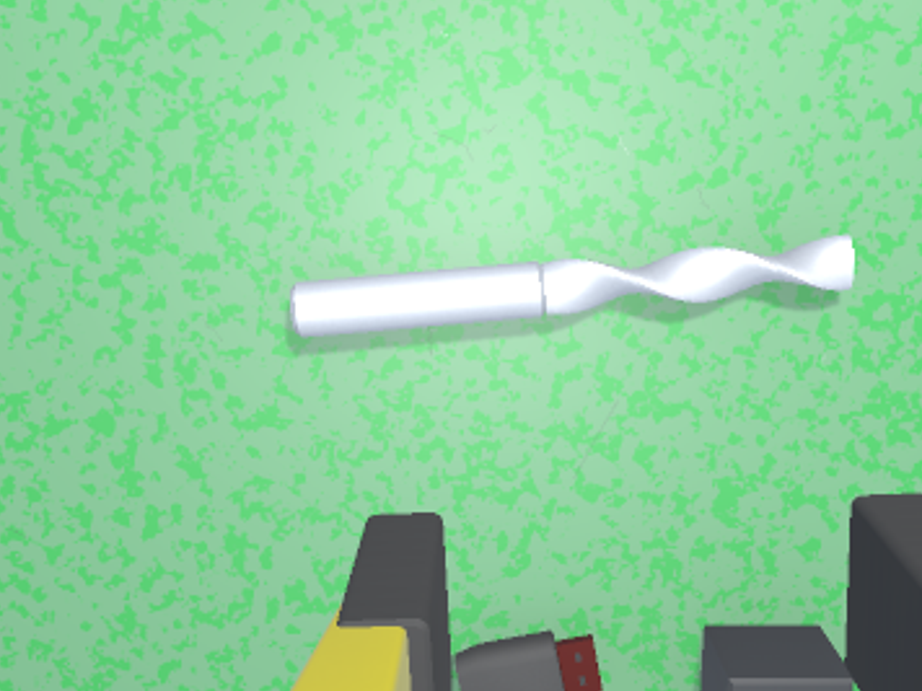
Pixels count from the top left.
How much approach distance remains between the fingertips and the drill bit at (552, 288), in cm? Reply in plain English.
Along the tool axis, the drill bit at (552, 288) sits beyond the tool tip by 13.1 cm.
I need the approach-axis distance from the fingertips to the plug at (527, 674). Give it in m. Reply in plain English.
For the fingertips to be even with the plug at (527, 674), the arm must advance 0.128 m.
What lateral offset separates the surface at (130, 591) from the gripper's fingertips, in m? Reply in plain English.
With respect to the gripper tips, the lateral displacement of the surface at (130, 591) is 0.103 m left.
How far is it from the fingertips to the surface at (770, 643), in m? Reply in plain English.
The surface at (770, 643) lies roughly 0.156 m from the fingertips.
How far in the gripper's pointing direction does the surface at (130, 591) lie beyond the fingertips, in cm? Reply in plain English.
The gripper's remaining advance to be level with the surface at (130, 591) is 13.5 cm.
